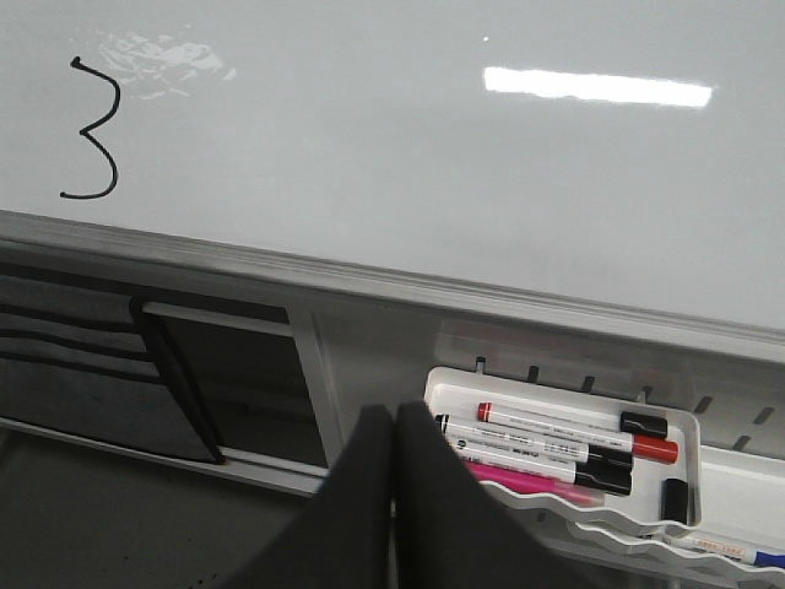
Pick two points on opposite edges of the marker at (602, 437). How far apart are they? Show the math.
Actual size ≈ 14.2 cm
Opposite edges: (479, 409), (677, 454)
Size in pixels = sqrt((677 - 479)^2 + (454 - 409)^2) = 203 px
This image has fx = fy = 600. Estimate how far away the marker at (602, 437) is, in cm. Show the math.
Distance = focal length * actual size / size in pixels = 600 * 14.2 / 203 = 42.0 cm
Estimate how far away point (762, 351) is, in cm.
32.0
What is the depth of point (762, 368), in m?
0.332
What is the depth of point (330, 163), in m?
0.347
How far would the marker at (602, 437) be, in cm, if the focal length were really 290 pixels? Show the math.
Distance = focal length * actual size / size in pixels = 290 * 14.2 / 203 = 20.3 cm
